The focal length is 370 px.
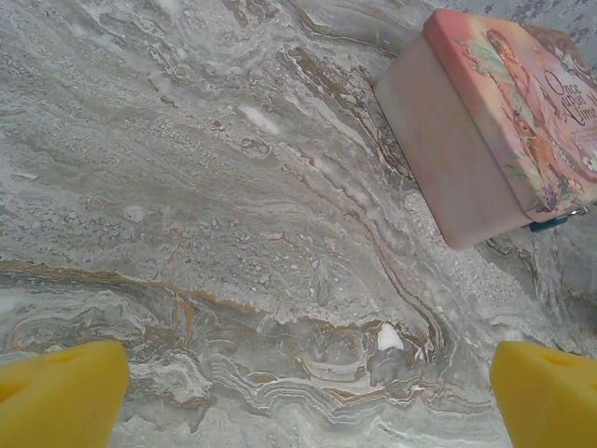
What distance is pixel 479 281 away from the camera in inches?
12.32

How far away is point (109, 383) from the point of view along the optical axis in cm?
8.7

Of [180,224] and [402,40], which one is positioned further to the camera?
[402,40]

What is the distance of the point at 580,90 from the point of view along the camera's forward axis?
0.355m

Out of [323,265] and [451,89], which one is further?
[451,89]

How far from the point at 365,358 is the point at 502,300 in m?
0.159

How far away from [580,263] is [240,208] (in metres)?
0.389

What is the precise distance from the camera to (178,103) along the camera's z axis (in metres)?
0.242

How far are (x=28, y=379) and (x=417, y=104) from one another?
30.7cm

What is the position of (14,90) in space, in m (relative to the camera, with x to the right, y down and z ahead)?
(-0.158, -0.073, 0.198)

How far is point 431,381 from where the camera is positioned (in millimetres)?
252

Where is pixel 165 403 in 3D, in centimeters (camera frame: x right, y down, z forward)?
(-6.7, 8.7, 17.6)

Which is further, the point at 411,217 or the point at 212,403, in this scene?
the point at 411,217

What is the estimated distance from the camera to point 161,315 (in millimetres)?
190

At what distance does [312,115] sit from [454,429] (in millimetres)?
251

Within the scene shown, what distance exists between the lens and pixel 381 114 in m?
0.337

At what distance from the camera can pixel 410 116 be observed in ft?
1.029
